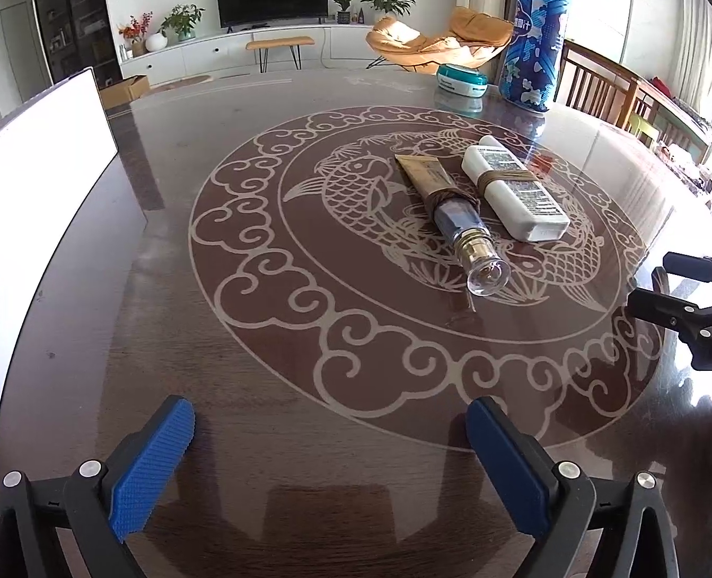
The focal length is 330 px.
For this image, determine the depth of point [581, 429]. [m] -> 0.110 m.
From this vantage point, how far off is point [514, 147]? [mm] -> 278 mm.
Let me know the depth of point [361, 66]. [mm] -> 2240 mm.
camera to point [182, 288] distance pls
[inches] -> 5.7 in.
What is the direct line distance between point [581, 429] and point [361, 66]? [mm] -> 2850 mm.
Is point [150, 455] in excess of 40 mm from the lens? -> Yes.
